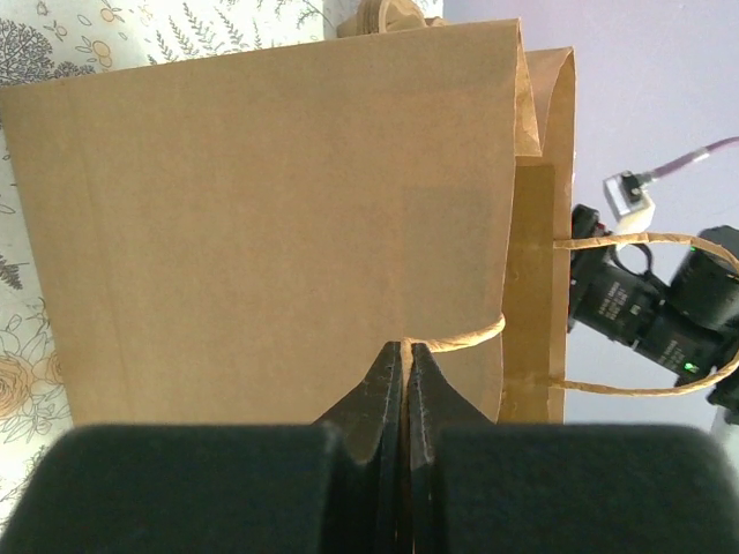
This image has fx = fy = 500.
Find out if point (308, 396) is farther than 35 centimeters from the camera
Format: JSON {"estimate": false}
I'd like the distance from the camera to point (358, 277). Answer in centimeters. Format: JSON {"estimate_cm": 19.7}
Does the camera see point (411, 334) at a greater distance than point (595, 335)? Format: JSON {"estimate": false}
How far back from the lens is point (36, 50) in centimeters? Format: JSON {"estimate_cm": 32.3}
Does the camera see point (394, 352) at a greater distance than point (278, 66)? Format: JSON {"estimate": false}
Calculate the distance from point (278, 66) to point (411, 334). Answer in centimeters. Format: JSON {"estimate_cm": 11.6}
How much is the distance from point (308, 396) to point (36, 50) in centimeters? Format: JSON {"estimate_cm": 27.8}
